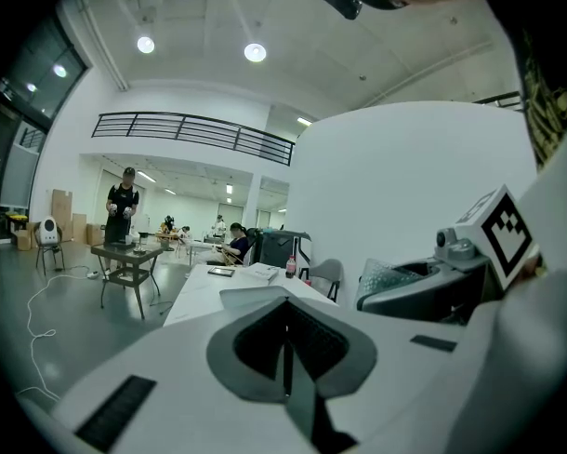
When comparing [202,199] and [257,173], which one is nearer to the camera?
[257,173]

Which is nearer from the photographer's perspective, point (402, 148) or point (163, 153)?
point (402, 148)

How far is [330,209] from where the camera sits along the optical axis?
1.970m

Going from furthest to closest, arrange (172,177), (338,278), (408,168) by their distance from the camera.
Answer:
(172,177), (338,278), (408,168)

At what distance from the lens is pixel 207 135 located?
291.9 centimetres

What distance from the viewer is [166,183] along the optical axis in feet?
15.389

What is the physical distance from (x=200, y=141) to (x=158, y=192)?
13.020 ft

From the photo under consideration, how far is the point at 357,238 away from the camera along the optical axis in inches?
58.54

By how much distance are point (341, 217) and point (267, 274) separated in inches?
53.24

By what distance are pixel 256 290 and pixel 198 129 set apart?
4.015 meters

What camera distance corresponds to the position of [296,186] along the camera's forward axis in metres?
3.037

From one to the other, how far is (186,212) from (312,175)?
17.938 feet

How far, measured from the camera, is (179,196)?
5.210m

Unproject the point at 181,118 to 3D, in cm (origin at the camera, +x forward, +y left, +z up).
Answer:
(263.4, 265.0, 283.1)

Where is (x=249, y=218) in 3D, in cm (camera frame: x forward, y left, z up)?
(317.8, 78.3, 20.4)

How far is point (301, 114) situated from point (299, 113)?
3.81 inches

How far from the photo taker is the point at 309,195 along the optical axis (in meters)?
2.516

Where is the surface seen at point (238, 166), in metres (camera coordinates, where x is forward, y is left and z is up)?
(3.059, 1.057, 1.432)

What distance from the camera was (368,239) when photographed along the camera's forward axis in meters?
1.353

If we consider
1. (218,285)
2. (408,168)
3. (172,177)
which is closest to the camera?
(218,285)

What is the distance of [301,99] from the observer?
321.6 cm

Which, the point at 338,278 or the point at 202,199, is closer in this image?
the point at 338,278

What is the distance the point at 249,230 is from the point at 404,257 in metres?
2.180
